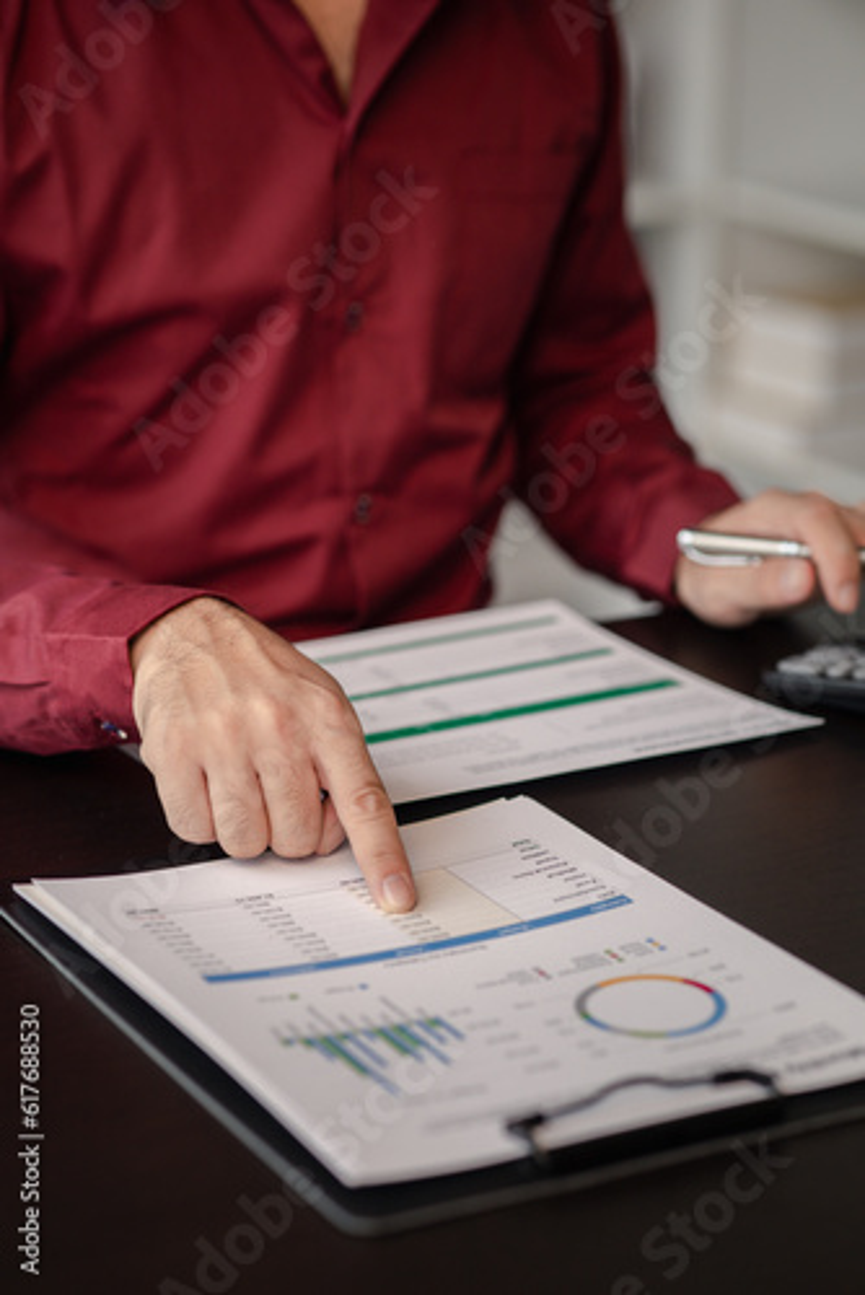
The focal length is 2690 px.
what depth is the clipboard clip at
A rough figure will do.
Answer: That's 3 ft.
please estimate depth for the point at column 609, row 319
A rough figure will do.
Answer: I'd say 6 ft.
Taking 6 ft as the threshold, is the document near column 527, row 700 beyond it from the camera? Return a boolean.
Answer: false
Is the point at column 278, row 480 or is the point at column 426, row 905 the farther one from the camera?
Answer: The point at column 278, row 480 is deeper.
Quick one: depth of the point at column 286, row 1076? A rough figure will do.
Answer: Somewhere near 3 ft.
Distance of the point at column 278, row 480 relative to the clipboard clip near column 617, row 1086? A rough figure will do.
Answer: Approximately 2 ft.
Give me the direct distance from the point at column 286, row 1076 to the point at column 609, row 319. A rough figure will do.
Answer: About 3 ft apart.
